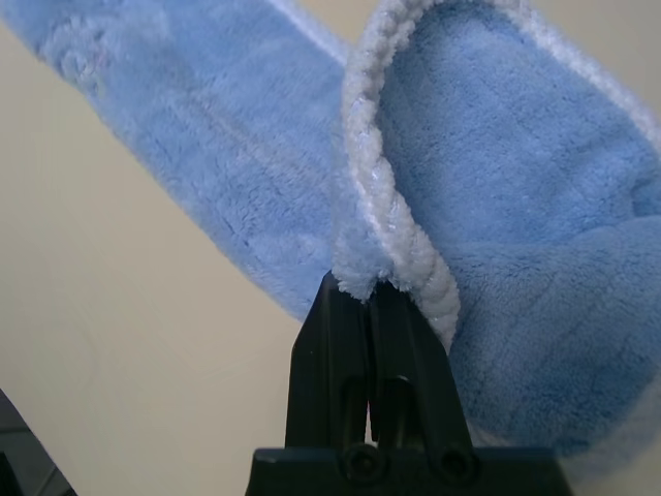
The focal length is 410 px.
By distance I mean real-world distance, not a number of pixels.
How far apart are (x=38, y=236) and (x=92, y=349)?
6.7 cm

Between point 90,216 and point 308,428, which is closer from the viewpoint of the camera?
point 308,428

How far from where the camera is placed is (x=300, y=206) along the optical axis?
0.614 ft

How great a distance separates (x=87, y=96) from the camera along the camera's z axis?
21.7 cm

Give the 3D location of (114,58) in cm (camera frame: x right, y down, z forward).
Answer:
(-11.2, -10.1, 21.4)

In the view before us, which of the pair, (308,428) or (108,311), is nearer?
(308,428)

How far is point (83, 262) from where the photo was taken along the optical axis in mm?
199

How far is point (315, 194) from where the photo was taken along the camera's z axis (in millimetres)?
186

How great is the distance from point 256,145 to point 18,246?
13.2 cm

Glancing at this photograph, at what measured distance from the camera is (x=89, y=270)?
0.20m

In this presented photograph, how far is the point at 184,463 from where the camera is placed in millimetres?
174

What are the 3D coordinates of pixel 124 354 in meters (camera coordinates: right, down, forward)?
(-0.093, 0.050, 0.187)

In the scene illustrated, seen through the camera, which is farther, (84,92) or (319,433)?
(84,92)

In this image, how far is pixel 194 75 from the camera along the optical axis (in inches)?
8.07

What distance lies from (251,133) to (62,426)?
158 millimetres

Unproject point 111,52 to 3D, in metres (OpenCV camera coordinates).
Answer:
(-0.114, -0.104, 0.215)

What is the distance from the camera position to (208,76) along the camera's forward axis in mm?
204

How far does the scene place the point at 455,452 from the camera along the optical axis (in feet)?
0.21

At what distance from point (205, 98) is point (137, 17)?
0.07 m

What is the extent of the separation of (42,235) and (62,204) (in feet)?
0.06

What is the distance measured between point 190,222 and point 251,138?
0.165ft
